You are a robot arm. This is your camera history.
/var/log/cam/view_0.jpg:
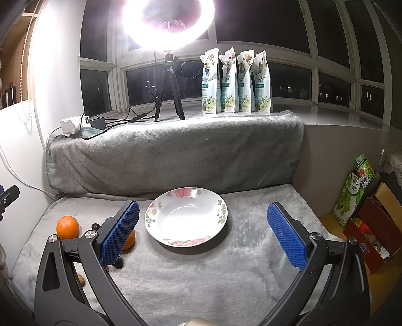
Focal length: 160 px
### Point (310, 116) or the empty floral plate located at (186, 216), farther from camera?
point (310, 116)

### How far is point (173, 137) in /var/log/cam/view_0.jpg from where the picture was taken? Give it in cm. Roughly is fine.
34 cm

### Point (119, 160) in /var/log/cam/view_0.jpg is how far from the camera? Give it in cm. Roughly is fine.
34 cm

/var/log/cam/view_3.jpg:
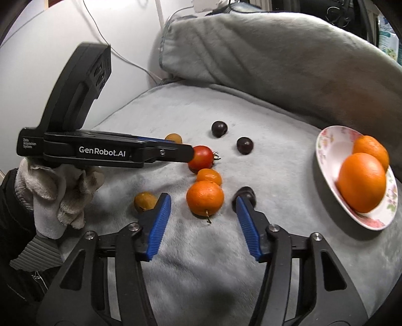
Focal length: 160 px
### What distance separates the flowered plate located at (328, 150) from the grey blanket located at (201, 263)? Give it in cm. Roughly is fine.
22 cm

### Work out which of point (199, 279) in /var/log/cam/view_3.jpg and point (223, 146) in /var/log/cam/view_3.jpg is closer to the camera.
point (199, 279) in /var/log/cam/view_3.jpg

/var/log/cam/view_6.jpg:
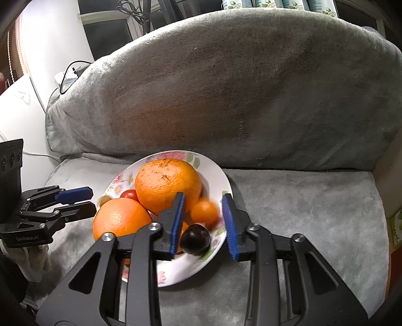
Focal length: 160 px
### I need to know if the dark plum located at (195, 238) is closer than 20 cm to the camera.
yes

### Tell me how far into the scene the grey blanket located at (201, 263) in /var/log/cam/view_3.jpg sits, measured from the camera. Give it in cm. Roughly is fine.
12 cm

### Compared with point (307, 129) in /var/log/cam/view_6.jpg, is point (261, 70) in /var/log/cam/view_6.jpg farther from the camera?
no

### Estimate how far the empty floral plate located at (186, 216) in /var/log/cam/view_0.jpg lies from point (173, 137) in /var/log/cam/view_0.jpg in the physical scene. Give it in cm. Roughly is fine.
18 cm

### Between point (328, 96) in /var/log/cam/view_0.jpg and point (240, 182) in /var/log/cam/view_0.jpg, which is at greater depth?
point (328, 96) in /var/log/cam/view_0.jpg

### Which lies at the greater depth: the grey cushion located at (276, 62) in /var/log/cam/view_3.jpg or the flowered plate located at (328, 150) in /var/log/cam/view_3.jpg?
the grey cushion

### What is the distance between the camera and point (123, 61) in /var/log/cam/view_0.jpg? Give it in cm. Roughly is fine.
85 cm

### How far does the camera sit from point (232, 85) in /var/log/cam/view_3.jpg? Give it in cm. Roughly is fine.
32 cm

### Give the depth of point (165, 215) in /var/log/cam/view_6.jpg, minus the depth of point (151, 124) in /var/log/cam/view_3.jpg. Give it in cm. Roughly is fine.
-19 cm

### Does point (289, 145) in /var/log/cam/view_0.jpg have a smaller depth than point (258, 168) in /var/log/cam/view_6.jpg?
no

